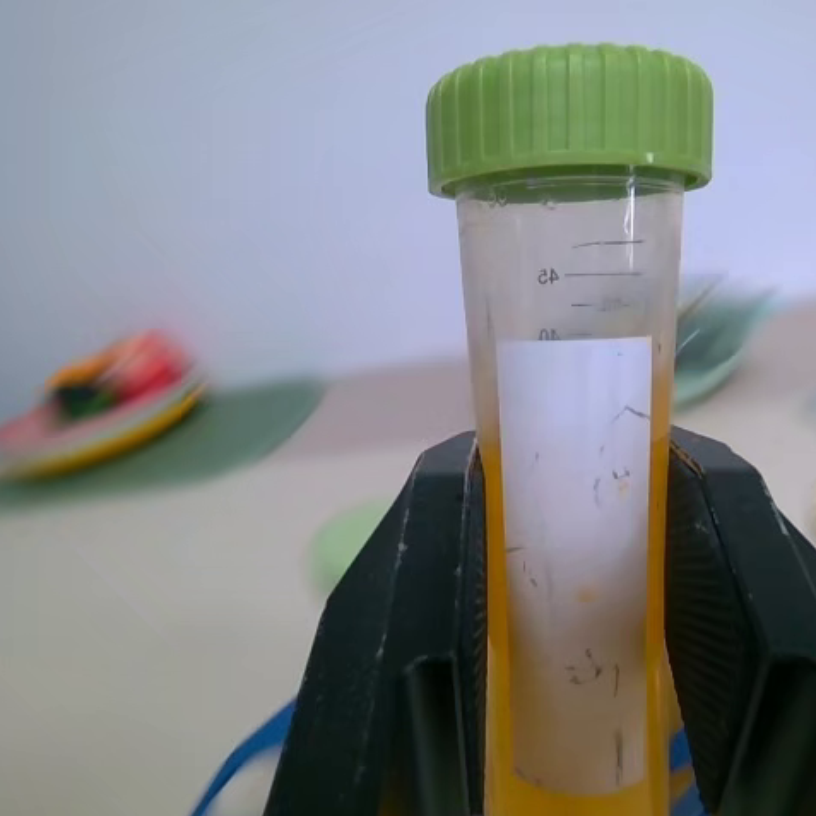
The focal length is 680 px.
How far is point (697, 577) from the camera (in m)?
0.075
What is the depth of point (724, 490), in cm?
7.8
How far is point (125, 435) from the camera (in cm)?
62.2
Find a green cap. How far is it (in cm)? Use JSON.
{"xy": [549, 106], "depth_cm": 6.6}
